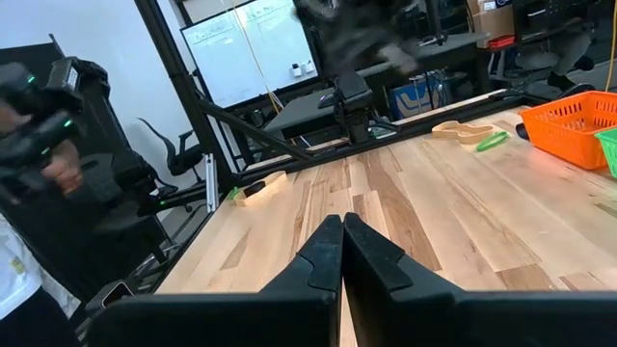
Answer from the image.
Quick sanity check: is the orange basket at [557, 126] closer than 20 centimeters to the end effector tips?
No.
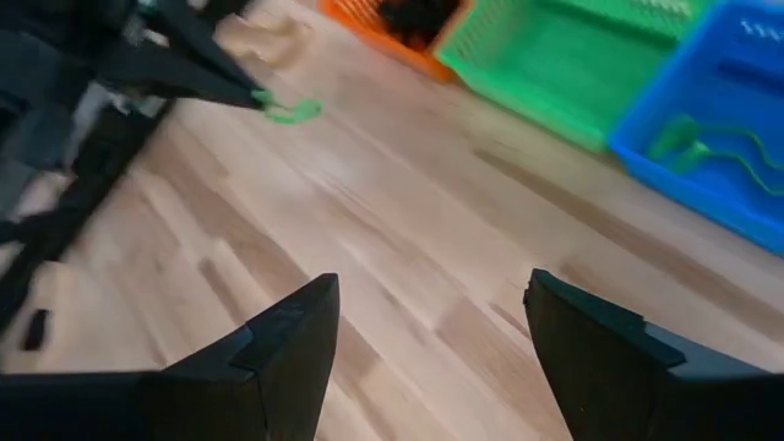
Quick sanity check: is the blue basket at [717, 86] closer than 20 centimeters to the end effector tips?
No.
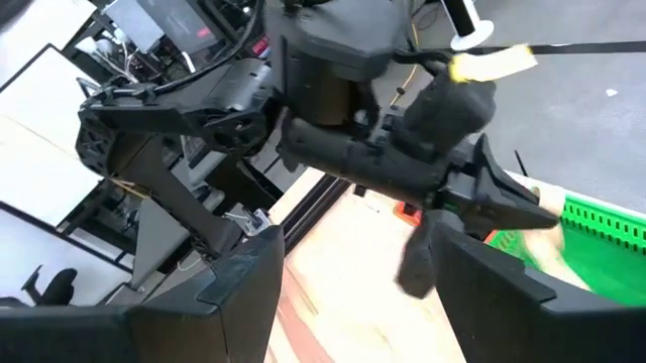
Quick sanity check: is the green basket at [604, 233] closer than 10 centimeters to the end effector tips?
No.
